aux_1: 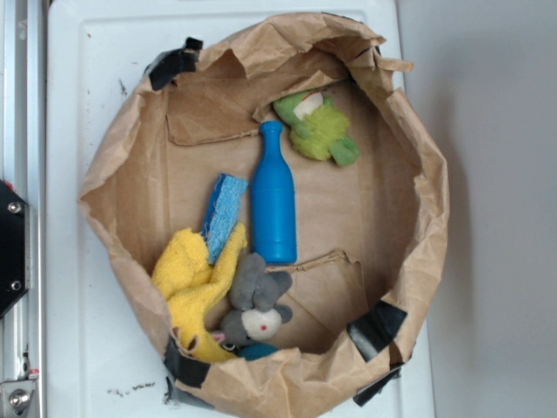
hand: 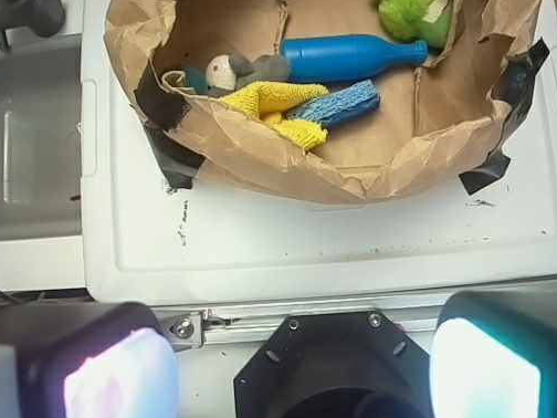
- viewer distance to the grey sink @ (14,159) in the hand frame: 36 centimeters
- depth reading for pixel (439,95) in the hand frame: 28 centimeters
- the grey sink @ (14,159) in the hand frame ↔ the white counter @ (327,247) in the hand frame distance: 33 centimeters
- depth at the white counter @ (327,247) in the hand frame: 29 centimeters
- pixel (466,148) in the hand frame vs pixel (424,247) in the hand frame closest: pixel (466,148) in the hand frame
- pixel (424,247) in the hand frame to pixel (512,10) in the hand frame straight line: 17 centimeters
